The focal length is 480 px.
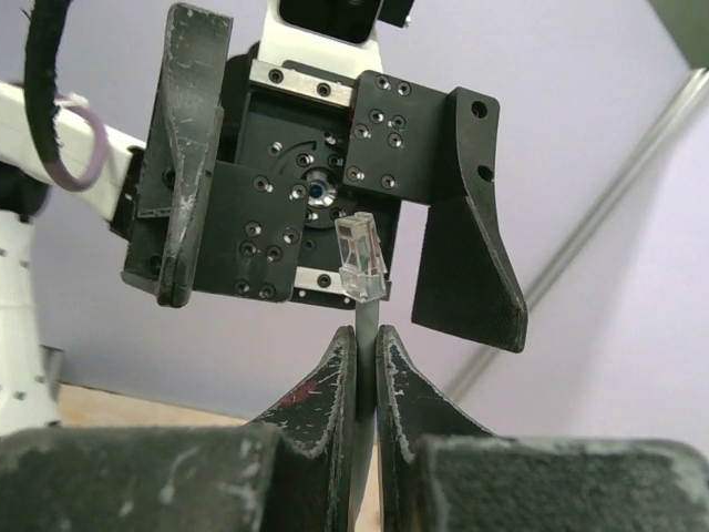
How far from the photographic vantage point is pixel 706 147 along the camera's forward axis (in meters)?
0.807

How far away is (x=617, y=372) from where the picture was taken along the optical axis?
31.52 inches

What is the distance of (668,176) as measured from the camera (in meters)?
0.844

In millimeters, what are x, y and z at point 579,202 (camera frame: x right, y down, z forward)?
(438, -124, 904)

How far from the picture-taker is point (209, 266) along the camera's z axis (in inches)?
7.20

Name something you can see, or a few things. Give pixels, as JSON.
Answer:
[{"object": "clear plug", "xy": [362, 257]}]

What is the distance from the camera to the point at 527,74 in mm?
736

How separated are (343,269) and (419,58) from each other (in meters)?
0.622

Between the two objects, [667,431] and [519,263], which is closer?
[667,431]

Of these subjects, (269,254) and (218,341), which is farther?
(218,341)

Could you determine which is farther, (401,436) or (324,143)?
(324,143)

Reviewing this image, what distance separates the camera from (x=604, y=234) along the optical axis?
90.6 cm

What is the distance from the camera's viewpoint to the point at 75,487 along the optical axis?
3.2 centimetres

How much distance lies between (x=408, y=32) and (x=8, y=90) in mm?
472

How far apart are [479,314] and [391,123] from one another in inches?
3.77

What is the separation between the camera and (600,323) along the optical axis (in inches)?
33.61

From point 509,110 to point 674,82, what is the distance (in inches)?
13.95

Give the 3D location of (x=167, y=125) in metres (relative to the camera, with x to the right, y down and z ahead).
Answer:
(-0.057, -0.043, 0.149)
